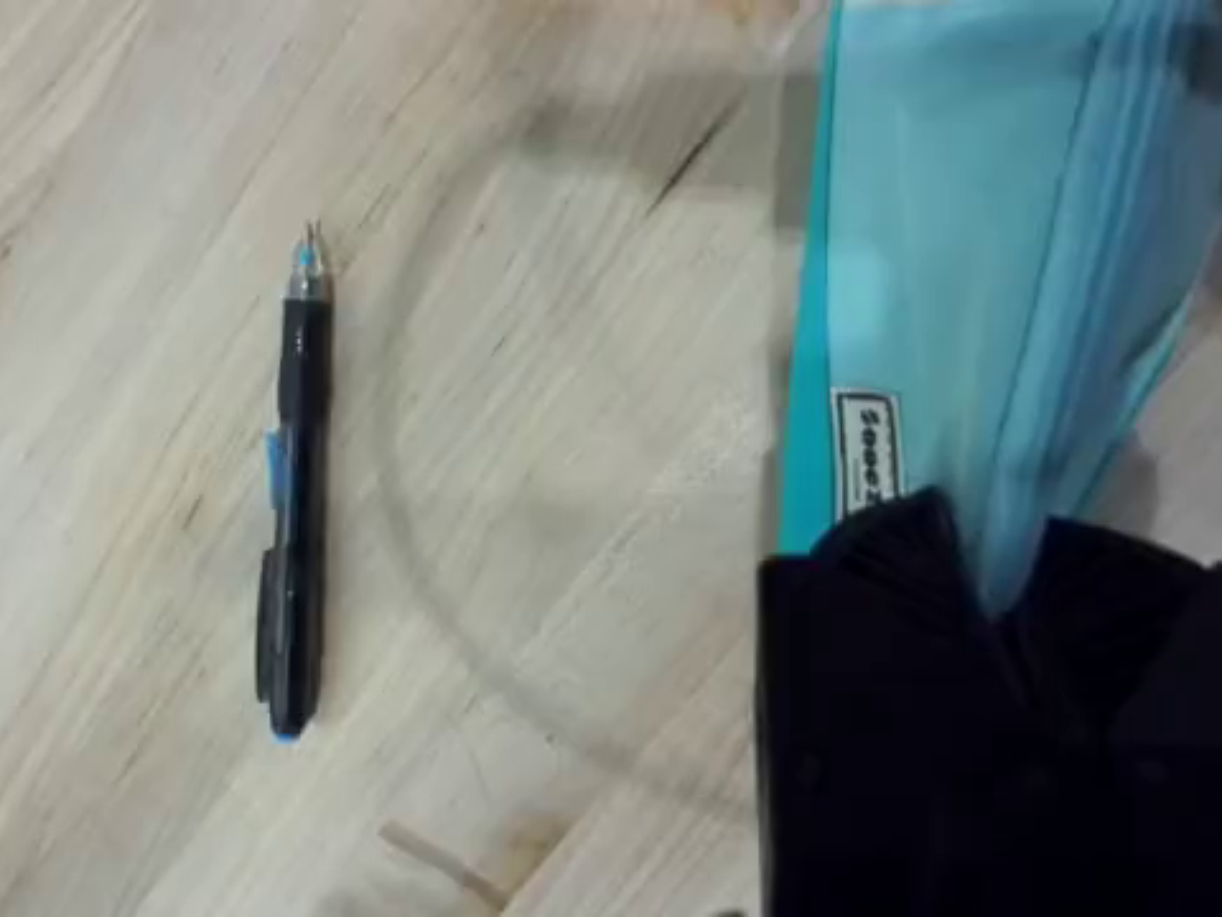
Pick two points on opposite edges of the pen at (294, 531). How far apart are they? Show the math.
True size: about 14.8 cm
Edge pixels: (283, 740), (311, 223)
Size in pixels = sqrt((311 - 283)^2 + (740 - 223)^2) = 518 px
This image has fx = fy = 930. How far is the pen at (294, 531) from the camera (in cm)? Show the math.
Depth = focal length * true size / size in pixels = 930 * 14.8 / 518 = 26.6 cm
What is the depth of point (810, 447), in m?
0.248
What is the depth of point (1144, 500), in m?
0.255
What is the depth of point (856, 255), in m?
0.209
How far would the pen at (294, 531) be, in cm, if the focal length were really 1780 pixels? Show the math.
Depth = focal length * true size / size in pixels = 1780 * 14.8 / 518 = 50.9 cm
